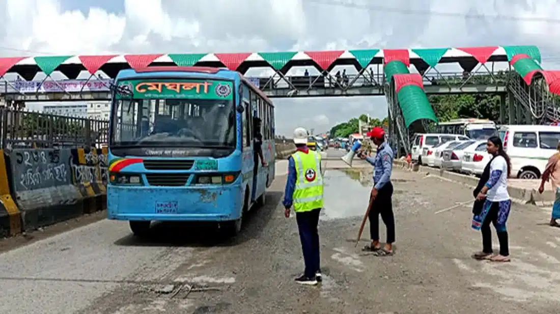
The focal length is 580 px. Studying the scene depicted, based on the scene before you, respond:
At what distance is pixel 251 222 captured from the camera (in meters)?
11.9

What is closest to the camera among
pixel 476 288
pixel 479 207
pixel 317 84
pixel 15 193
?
pixel 476 288

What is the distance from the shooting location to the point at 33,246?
9.17 meters

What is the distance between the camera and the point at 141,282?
22.0 feet

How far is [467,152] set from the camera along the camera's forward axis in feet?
66.4

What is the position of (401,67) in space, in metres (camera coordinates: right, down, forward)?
(8.66, -6.39, 41.66)

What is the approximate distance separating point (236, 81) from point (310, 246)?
3.65 metres

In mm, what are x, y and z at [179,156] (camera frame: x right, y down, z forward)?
(-1516, -8, 8805)

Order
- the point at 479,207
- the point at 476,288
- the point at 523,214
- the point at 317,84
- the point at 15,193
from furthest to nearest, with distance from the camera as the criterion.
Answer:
the point at 317,84 > the point at 523,214 > the point at 15,193 > the point at 479,207 > the point at 476,288

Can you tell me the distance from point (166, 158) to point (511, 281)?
5046 mm

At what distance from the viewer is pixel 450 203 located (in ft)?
49.3

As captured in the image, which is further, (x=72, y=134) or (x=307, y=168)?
(x=72, y=134)

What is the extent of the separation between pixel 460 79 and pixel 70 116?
119ft

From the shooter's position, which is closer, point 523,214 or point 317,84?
point 523,214

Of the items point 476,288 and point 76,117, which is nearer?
point 476,288

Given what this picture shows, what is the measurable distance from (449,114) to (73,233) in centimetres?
6636

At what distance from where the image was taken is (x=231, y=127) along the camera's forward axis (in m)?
9.14

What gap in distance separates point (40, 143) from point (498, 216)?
8.76 metres

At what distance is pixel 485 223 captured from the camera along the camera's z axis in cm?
805

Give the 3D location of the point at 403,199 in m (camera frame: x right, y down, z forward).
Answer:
(3.41, 1.18, 16.05)

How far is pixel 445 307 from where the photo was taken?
579 centimetres

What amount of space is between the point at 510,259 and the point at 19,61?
43.5 meters

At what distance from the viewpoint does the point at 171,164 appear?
8.80m
